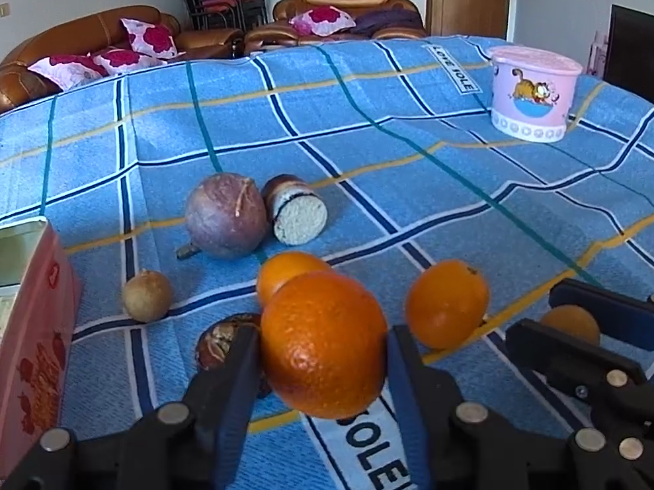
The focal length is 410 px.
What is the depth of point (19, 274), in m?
0.199
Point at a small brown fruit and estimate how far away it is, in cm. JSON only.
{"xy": [147, 295], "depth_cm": 17.9}
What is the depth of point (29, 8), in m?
1.863
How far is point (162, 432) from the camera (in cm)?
7.1
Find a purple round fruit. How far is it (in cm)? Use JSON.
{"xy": [224, 215], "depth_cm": 20.0}
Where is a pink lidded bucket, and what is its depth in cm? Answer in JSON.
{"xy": [533, 103], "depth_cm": 34.2}
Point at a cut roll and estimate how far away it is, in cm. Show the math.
Pixel: (299, 219)
Edge pixels: (287, 175), (306, 243)
Apparent size = sqrt((306 - 287)**2 + (243 - 175)**2) = 71 px
True size ~ 4.1 cm
Depth = focal length * true size / apparent size = 410 * 4.1 / 71 = 23.7 cm
